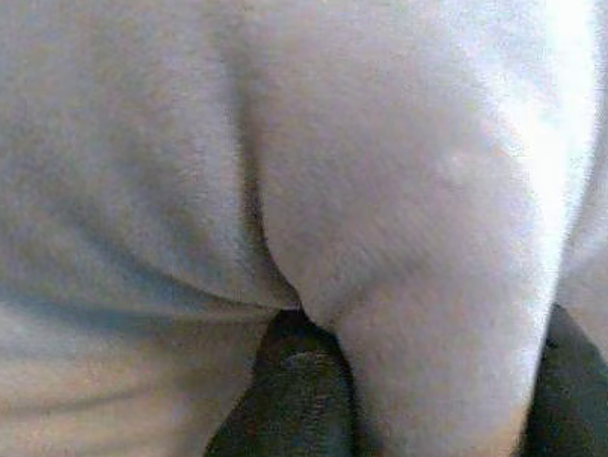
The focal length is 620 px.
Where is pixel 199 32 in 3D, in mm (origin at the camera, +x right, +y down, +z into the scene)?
(-10, -19, 64)

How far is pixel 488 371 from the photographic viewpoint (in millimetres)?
63

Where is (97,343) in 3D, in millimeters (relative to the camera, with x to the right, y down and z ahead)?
(-30, 17, 94)

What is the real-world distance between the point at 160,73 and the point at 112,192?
0.047 feet

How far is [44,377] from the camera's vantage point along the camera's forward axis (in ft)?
0.318

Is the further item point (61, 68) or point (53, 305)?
point (53, 305)

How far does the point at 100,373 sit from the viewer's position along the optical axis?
98 millimetres

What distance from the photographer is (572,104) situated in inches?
2.88

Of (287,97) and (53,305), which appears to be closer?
(287,97)

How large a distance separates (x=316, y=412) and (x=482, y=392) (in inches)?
0.69

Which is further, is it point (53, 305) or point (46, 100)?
point (53, 305)

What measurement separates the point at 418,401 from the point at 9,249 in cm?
5.2

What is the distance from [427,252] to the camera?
6.2cm

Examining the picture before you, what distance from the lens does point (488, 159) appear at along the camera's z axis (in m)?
0.062

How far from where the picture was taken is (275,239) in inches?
2.80

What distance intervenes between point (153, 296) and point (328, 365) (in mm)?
27

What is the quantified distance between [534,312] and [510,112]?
21 millimetres

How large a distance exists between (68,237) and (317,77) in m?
0.035

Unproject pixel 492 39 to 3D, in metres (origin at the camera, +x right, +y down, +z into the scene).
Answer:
(0.020, -0.020, 0.066)

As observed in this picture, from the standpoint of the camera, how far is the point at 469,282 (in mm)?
62

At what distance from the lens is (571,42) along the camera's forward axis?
0.240 feet
